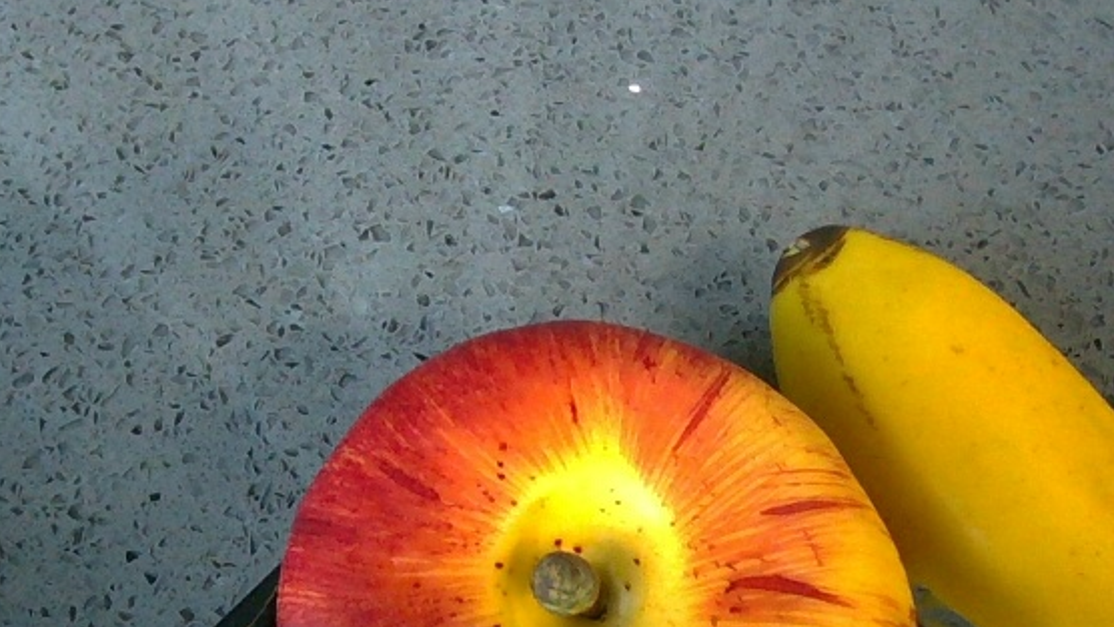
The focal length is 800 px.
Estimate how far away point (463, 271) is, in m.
0.154
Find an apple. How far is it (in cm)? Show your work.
Position in the image: (598, 619)
Edges: (277, 599), (910, 599)
Size in the image = 910 - 277 = 633 px
Actual size: about 6.2 cm
Distance from the camera = focal length * actual size / size in the image = 800 * 6.2 / 633 = 7.8 cm
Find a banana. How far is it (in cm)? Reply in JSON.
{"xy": [998, 467], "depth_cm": 10.4}
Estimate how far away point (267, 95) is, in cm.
16.7
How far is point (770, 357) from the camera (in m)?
0.150
